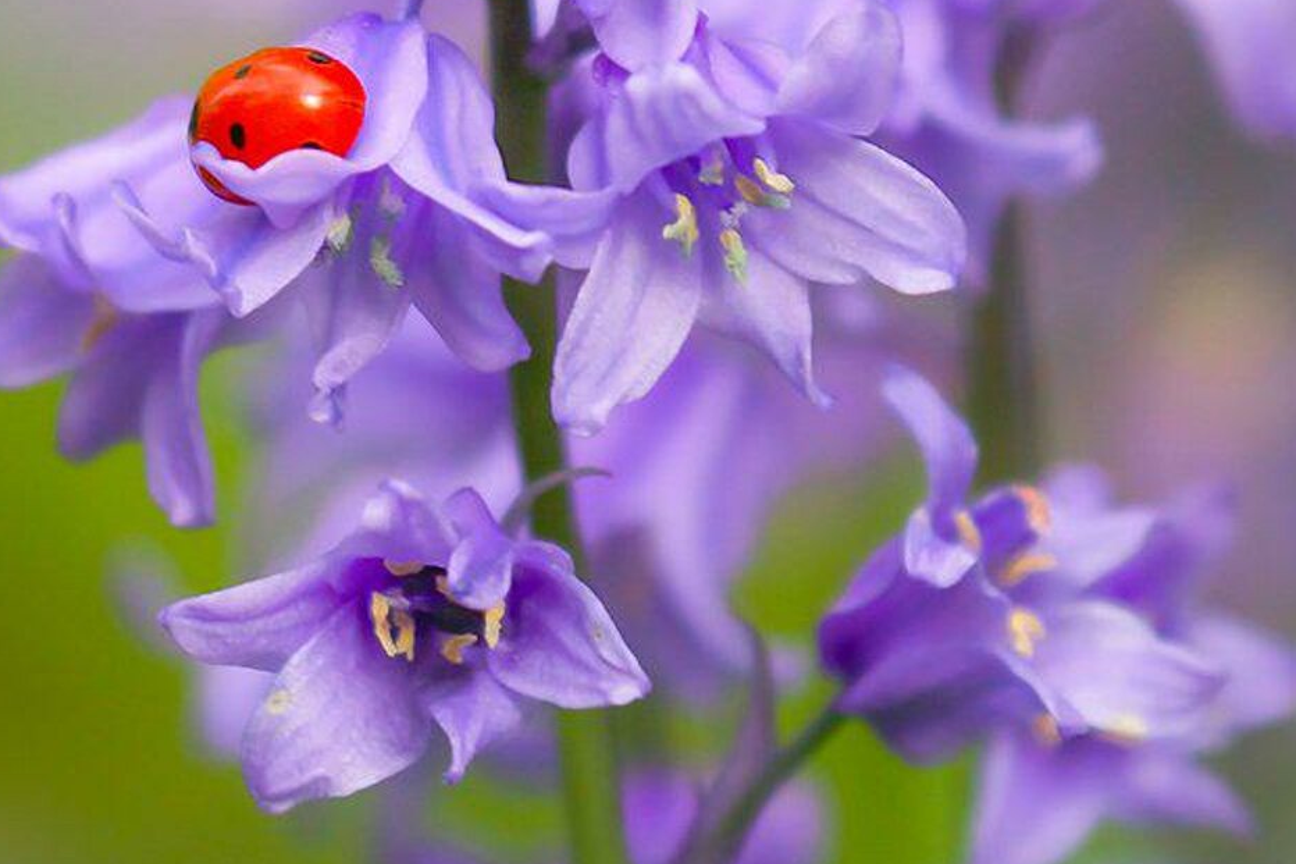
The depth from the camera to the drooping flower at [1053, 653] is 6.8 inches.
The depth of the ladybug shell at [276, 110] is 6.4 inches.
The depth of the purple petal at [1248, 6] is 7.5 inches.
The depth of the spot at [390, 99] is 6.5 inches.
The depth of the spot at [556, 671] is 6.4 inches.
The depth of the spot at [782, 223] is 6.6 inches.
